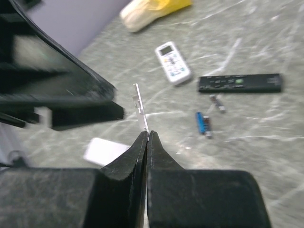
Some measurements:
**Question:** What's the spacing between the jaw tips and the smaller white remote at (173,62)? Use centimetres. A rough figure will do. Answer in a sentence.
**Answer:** The fingertips are 32 cm from the smaller white remote at (173,62).

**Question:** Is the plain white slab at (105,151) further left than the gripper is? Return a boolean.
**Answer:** True

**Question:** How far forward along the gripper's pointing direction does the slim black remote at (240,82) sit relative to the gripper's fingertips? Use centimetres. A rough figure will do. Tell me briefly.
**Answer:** Around 19 cm forward.

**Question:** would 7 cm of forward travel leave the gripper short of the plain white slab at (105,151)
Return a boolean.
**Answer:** True

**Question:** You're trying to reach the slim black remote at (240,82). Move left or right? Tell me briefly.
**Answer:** Should be right.

